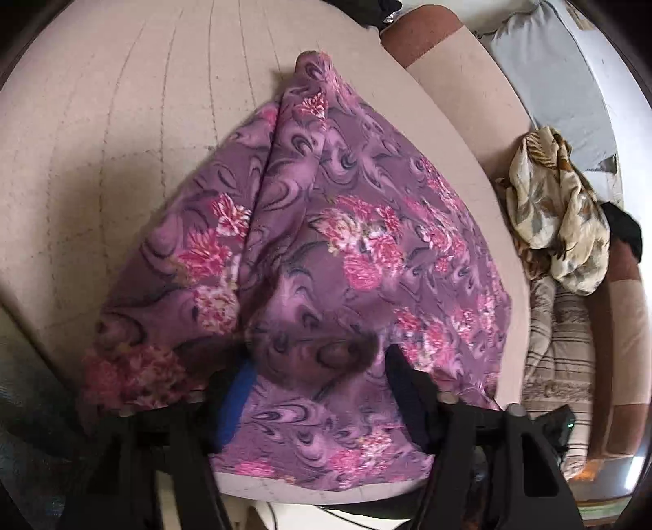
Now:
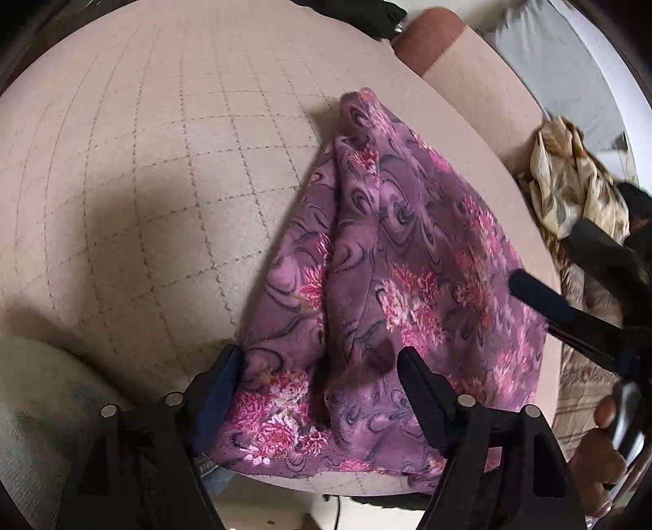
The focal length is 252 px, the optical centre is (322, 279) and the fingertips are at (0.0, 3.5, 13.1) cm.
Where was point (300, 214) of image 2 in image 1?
[202, 172]
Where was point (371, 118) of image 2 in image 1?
[324, 74]
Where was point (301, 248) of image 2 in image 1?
[192, 207]
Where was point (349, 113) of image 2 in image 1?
[304, 67]
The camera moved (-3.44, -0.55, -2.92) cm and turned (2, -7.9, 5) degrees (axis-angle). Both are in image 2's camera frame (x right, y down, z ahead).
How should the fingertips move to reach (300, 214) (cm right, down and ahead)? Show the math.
Same point in image 1: (202, 172)
Lens distortion: too large to triangulate
Depth by eye ≈ 13.1 cm
Right of the camera = (x − centre x) × depth ÷ focal length = (300 − 322) × 13.1 ÷ 252 = -1.1 cm
Down from the camera = (y − centre y) × depth ÷ focal length = (214 − 279) × 13.1 ÷ 252 = -3.4 cm
Offset = (right, down, depth) − fingertips = (-1.1, -3.4, 13.1) − (0.0, 3.5, 13.1) = (-1.1, -6.9, 0.0) cm
Between the fingers? no
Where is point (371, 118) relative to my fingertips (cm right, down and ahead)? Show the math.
Same point in image 1: (324, 74)
Lens distortion: too large to triangulate
Depth by eye ≈ 14.5 cm
Right of the camera ≈ 3.4 cm
Down from the camera ≈ -11.1 cm
Offset = (right, down, depth) − fingertips = (3.4, -11.1, 14.5) − (0.0, 3.5, 13.1) = (3.4, -14.6, 1.4) cm
Between the fingers? no
